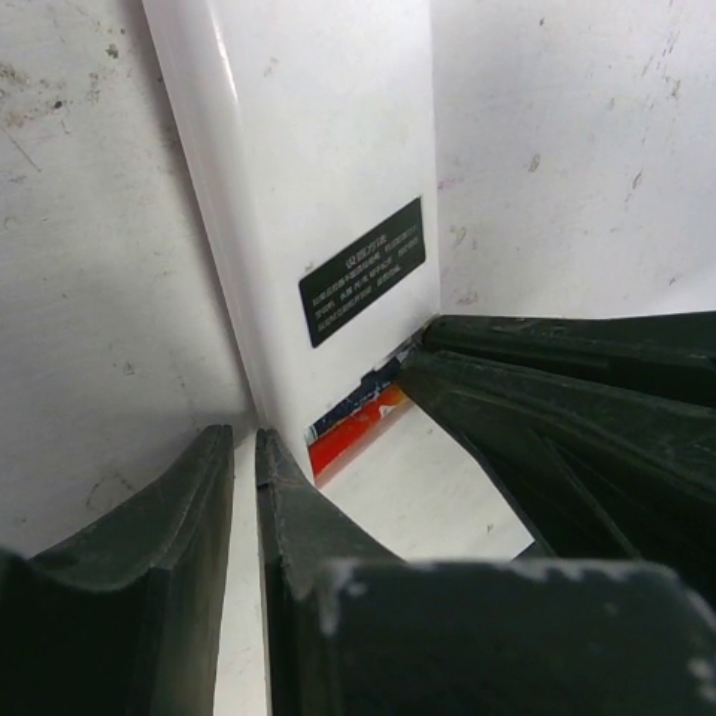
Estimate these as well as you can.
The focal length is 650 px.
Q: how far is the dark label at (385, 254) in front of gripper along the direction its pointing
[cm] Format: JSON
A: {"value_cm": 2.3}
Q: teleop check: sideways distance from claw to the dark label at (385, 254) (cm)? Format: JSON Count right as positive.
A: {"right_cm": 3.0}
